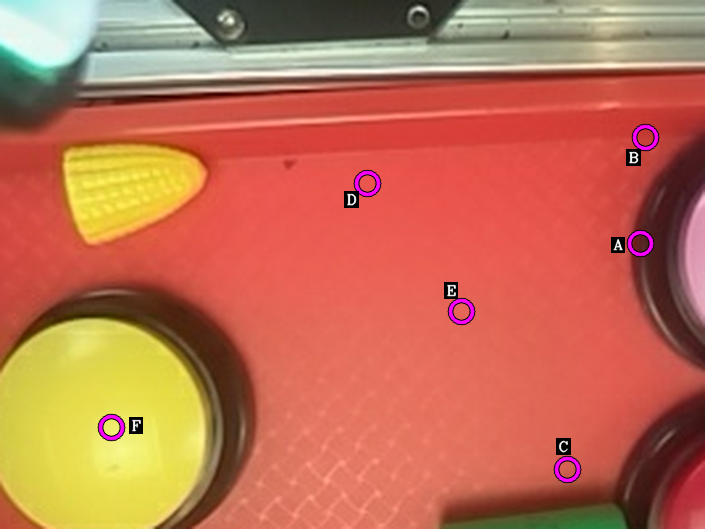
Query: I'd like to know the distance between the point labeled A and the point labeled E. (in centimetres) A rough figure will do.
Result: 6 centimeters
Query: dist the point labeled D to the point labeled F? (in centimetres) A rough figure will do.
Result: 11 centimeters
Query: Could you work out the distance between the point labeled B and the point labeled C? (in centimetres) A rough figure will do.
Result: 12 centimeters
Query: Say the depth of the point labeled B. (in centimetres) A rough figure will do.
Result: 29 centimeters
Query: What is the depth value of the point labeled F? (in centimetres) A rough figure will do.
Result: 27 centimeters
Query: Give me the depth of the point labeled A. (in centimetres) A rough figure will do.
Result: 29 centimeters
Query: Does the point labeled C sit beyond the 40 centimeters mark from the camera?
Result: no
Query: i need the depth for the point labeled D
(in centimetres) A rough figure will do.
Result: 30 centimeters
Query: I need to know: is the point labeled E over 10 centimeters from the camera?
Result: yes
